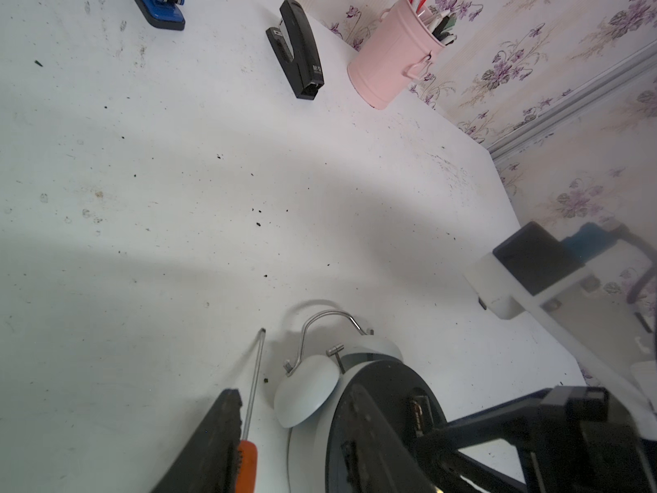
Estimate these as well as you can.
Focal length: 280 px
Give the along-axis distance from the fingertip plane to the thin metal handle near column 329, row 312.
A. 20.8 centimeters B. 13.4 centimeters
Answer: B
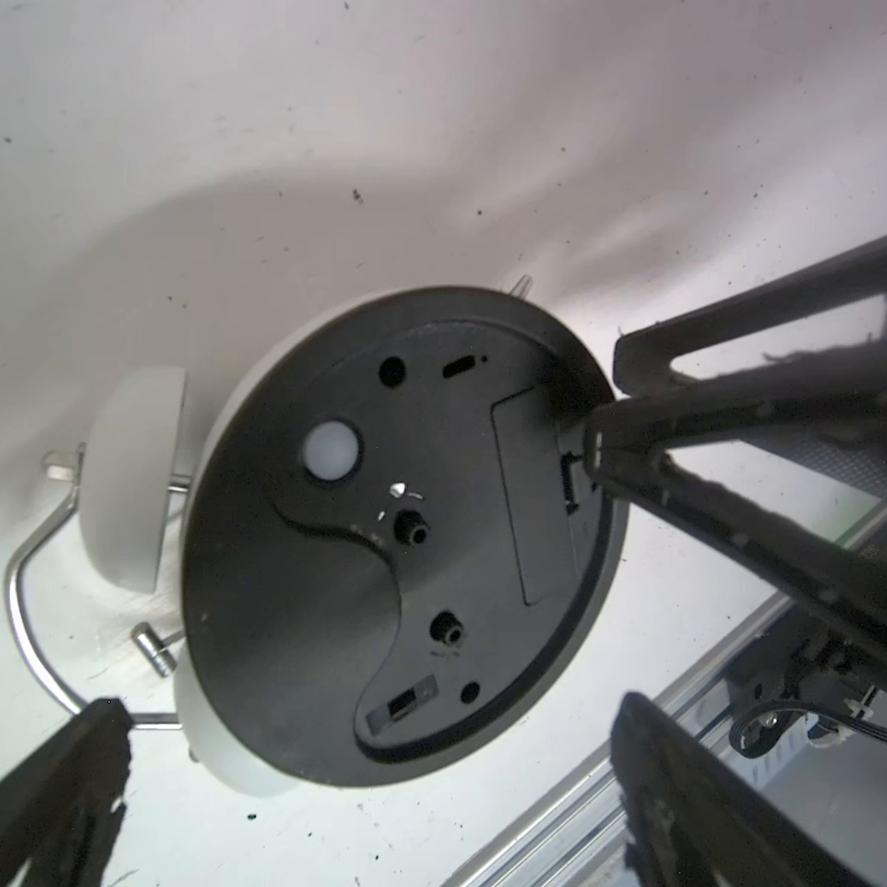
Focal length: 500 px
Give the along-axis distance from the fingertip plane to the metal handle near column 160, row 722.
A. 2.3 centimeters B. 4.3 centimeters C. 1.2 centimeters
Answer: B
